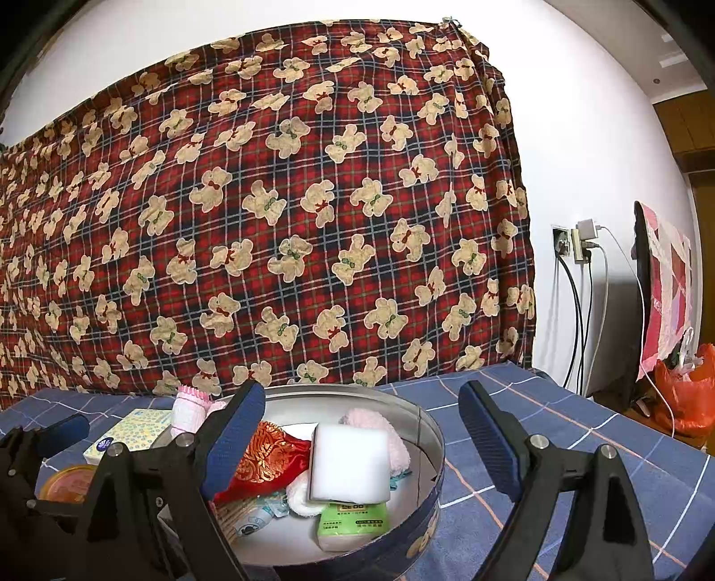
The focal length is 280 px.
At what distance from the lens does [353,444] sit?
173mm

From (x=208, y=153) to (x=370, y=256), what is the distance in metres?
0.338

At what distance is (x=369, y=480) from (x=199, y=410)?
124 millimetres

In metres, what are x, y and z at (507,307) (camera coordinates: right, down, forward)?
(0.301, 0.000, 0.505)

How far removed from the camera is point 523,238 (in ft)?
1.560

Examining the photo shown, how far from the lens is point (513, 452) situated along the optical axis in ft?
0.208

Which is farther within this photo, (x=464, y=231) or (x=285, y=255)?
(x=464, y=231)

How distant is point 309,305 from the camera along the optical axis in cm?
45.1

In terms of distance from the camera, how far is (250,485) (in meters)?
0.154

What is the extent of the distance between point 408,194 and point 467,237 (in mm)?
144

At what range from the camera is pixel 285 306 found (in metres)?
0.441

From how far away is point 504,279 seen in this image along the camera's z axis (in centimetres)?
50.2

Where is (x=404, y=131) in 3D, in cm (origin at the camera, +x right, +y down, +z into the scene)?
(8.4, -33.9, 44.5)

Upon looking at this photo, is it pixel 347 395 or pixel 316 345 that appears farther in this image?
pixel 316 345

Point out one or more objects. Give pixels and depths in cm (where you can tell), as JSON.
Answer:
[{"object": "yellow tin lid", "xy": [67, 481]}, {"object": "orange bag", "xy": [688, 393]}, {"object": "red embroidered pouch", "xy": [268, 456], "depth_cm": 17.5}, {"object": "round blue cookie tin", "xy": [429, 514], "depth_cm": 13.3}, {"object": "green tissue pack", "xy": [353, 521], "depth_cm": 14.9}, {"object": "white sponge block", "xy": [351, 463], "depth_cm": 16.3}]

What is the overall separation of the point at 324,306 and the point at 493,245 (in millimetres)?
357

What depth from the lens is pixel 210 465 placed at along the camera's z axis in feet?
0.207

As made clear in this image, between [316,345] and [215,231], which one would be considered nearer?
[215,231]
